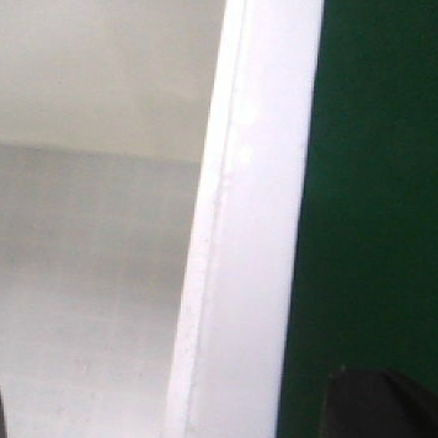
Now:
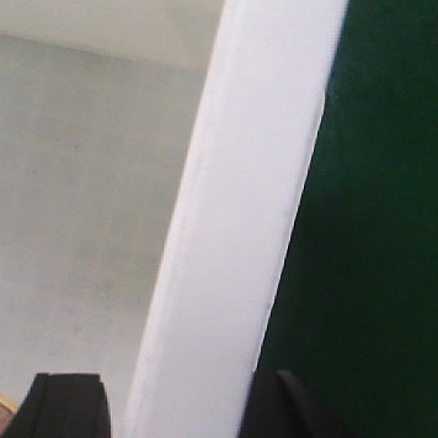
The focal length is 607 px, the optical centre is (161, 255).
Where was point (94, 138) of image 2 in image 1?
[63, 222]
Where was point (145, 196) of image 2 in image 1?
[117, 273]
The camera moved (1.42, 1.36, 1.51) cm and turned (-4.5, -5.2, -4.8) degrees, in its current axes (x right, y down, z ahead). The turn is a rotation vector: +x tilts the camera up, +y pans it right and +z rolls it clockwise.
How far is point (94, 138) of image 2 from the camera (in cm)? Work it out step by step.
Same point in image 1: (63, 222)
Lens distortion: small
Corrected for the turn = (63, 222) rotated by (4.5, 5.2, 4.8) degrees = (123, 169)
Disparity in y = 169 - 138 = 31 px
Pixels from centre = 169 - 255 = -86 px
Depth = (focal length × move down - pixels from centre × move ahead) / disparity = (607 × 1.36 - (-86) × 1.51) / 31 = (825.52 - (-129.86)) / 31 = 955.38 / 31 = 30.8 cm
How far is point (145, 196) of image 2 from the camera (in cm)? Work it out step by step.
Same point in image 1: (117, 273)
Lens distortion: small
Corrected for the turn = (117, 273) rotated by (4.5, 5.2, 4.8) degrees = (173, 224)
Disparity in x = 173 - 145 = 28 px
Pixels from centre = 173 - 161 = 12 px
Depth = (focal length × move right - pixels from centre × move ahead) / disparity = (607 × 1.42 - 12 × 1.51) / 28 = (861.94 - 18.12) / 28 = 843.82 / 28 = 30.1 cm
